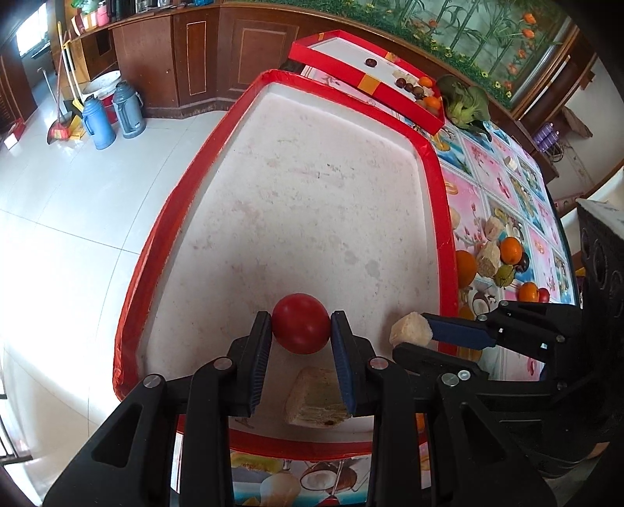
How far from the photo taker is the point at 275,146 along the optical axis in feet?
0.617

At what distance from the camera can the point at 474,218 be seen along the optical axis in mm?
243

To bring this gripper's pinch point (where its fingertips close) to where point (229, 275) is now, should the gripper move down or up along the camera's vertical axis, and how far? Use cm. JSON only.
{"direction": "up", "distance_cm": 2.3}

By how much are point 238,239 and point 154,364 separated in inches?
3.65

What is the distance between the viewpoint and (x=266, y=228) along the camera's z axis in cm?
15.8

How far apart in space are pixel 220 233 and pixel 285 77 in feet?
0.599

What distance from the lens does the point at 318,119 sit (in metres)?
0.219

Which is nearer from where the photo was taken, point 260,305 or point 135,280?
point 135,280

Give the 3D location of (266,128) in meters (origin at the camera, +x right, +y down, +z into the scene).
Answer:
(-0.030, -0.114, 0.193)

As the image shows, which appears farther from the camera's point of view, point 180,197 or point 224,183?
point 224,183

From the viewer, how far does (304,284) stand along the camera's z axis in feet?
0.495

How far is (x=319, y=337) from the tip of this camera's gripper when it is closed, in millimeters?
23

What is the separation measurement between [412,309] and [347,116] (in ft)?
0.683

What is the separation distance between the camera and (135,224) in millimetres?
880

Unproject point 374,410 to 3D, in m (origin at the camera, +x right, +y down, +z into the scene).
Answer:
(0.025, 0.051, 0.064)

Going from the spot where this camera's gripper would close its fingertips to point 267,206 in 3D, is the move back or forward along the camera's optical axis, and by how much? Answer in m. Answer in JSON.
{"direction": "forward", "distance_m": 0.033}

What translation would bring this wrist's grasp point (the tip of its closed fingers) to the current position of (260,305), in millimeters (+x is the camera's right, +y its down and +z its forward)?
(-23, -5, 7)

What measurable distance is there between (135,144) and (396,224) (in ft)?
4.851

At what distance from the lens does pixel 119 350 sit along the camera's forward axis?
8.1 cm

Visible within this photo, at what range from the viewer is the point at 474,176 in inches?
11.12

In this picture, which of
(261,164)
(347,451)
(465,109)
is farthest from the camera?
(465,109)

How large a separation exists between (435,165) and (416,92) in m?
0.239

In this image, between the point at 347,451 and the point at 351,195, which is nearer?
the point at 347,451

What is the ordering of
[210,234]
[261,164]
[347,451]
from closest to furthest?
[347,451] < [210,234] < [261,164]

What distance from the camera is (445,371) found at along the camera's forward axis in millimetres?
98

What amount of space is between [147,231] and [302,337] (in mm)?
1028

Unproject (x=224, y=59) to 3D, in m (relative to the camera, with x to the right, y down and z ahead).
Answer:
(-0.419, -1.081, 0.946)
